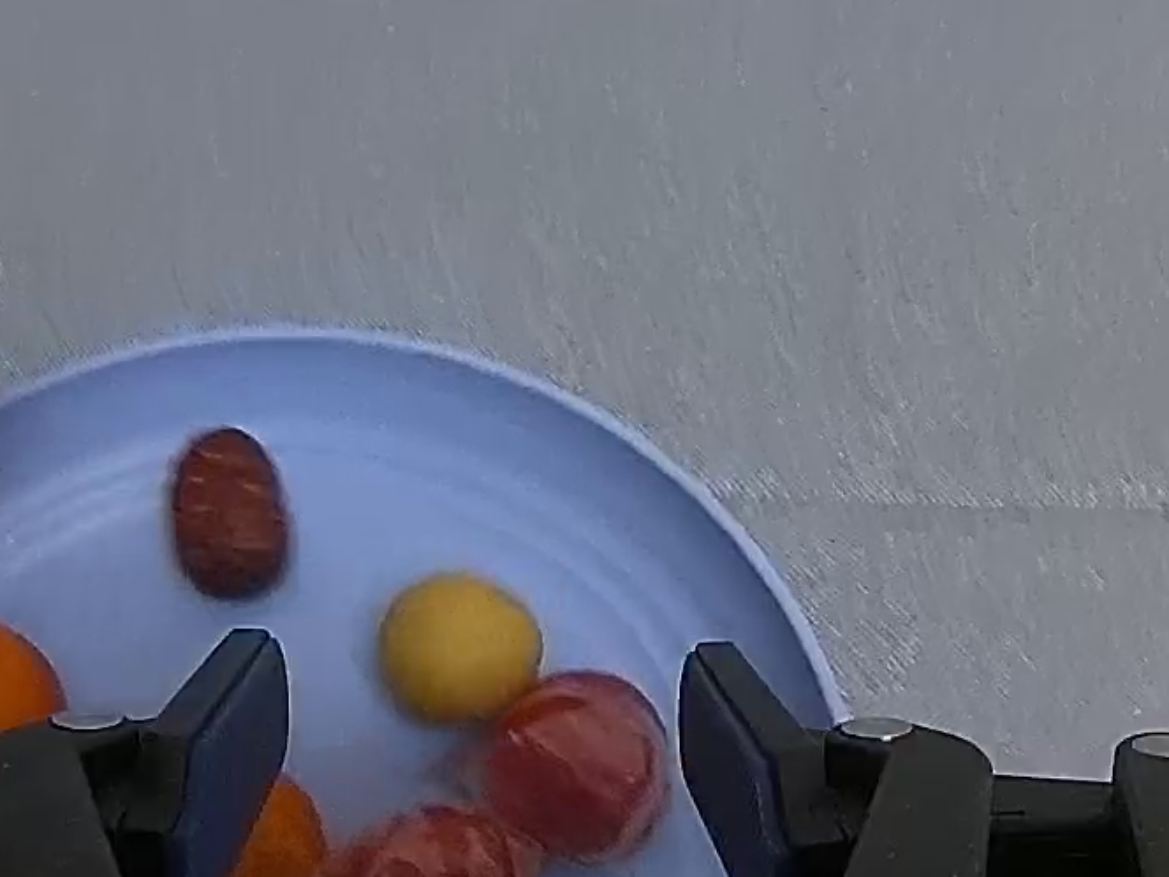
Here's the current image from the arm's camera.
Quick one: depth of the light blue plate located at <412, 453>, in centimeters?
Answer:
25.3cm
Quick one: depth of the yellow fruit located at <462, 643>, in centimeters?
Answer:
22.0cm
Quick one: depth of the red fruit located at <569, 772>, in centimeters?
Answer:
20.0cm
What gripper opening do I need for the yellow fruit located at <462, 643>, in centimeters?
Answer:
2.8cm
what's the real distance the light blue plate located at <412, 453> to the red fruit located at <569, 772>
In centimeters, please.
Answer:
7.6cm
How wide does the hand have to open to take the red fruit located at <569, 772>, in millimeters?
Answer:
30mm
